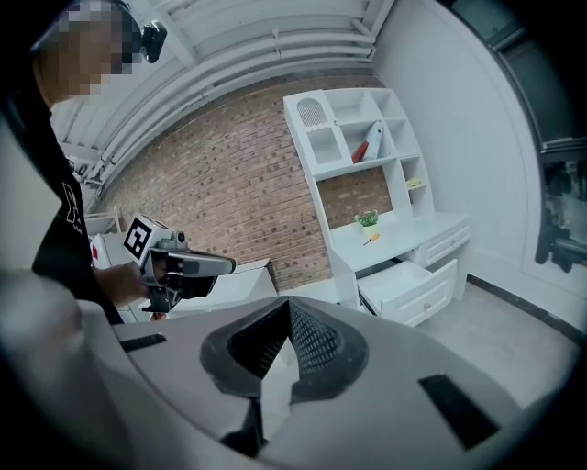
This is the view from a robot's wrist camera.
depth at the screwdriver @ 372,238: 83 centimeters
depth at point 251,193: 119 centimeters
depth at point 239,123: 109 centimeters
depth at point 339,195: 117 centimeters
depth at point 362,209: 118 centimeters
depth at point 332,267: 113 centimeters
